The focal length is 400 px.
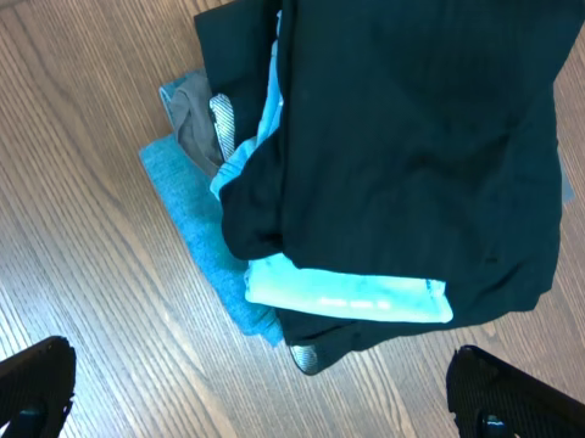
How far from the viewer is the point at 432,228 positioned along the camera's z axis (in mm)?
266

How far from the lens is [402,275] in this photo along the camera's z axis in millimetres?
277

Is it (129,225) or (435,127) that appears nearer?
(435,127)

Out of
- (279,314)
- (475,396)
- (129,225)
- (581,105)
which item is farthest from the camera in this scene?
(581,105)

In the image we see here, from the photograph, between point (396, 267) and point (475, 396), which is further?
point (396, 267)

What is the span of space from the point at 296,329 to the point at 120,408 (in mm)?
190

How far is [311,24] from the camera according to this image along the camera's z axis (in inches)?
8.53

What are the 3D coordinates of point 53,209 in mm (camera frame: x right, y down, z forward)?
(-208, -8, 329)

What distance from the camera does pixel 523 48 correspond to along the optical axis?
232mm

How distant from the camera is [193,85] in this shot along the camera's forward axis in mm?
302

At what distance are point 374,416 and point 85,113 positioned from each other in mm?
399

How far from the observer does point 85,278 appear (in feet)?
1.10

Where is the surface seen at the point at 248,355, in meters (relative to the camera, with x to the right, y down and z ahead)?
(-0.042, 0.130, 0.372)

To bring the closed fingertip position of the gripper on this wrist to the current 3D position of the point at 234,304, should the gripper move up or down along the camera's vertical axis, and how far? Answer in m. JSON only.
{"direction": "down", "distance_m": 0.035}

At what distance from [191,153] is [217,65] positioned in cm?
7.0

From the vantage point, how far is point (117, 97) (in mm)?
339

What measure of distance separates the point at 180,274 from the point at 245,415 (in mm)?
149

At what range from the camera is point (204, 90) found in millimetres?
301

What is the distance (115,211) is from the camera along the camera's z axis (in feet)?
1.12

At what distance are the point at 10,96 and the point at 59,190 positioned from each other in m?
0.09

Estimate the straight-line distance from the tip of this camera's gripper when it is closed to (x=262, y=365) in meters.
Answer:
0.30

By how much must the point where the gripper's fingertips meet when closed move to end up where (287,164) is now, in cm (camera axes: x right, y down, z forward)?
(0.4, -6.6, 13.7)

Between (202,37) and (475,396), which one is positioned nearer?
(475,396)

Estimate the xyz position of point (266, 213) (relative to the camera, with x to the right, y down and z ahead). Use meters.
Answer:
(-0.017, -0.003, 0.244)

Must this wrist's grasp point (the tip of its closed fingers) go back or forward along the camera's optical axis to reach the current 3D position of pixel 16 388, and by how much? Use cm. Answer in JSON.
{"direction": "back", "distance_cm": 2.5}

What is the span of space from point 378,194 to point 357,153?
0.03 m

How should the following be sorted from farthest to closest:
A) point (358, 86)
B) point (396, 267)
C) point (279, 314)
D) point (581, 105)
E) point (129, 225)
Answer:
point (581, 105)
point (129, 225)
point (279, 314)
point (396, 267)
point (358, 86)
